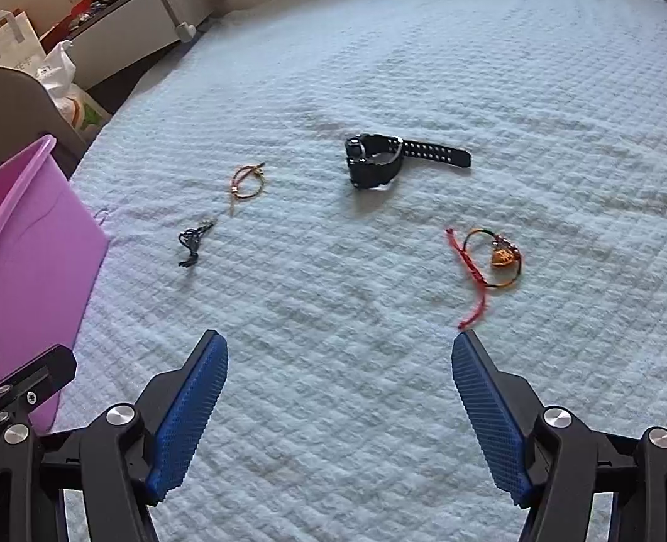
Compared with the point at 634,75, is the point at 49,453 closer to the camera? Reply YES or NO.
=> YES
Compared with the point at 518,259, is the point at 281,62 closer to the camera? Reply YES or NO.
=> NO
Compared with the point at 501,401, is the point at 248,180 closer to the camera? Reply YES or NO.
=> NO
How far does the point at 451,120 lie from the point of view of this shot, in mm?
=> 435
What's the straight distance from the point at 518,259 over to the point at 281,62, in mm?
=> 624
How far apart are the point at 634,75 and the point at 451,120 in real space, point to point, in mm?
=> 336
